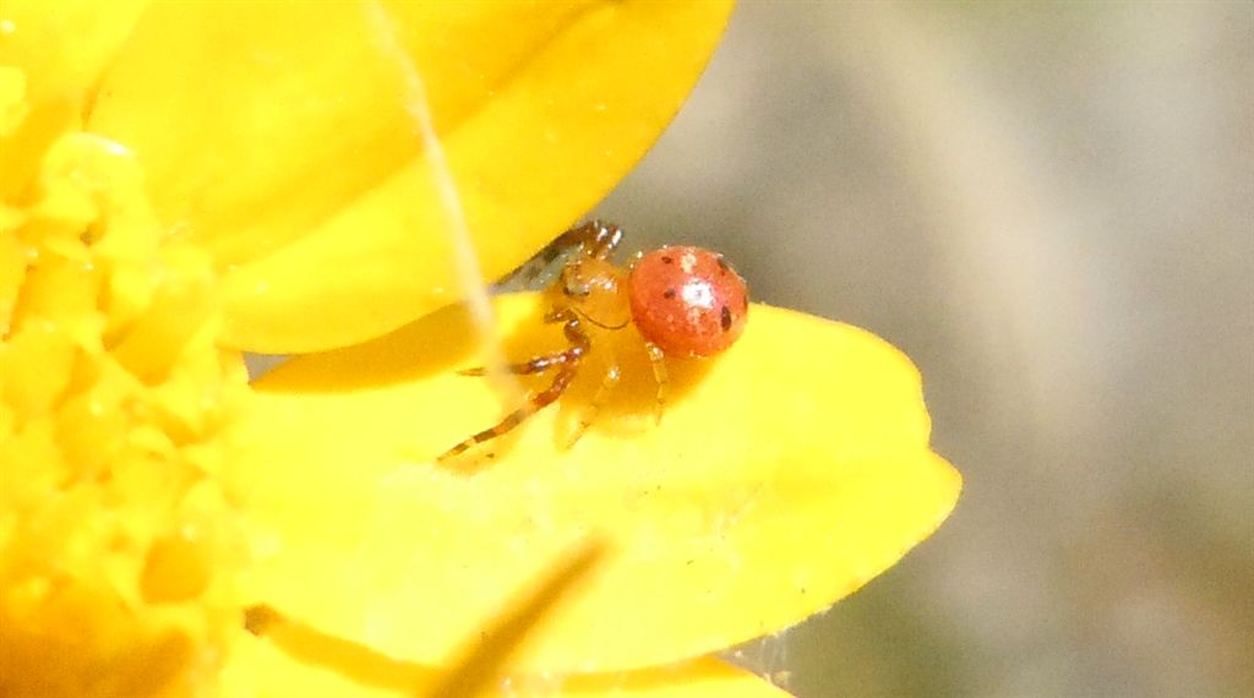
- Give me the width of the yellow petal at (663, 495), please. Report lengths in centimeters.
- I'd say 0.7 cm.
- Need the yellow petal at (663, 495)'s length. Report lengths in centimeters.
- 1.3 cm, roughly.
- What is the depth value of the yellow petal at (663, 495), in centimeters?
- About 3.7 cm.
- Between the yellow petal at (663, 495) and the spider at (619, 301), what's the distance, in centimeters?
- Approximately 0.5 cm.
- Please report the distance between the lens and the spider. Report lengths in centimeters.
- Around 4.0 cm.
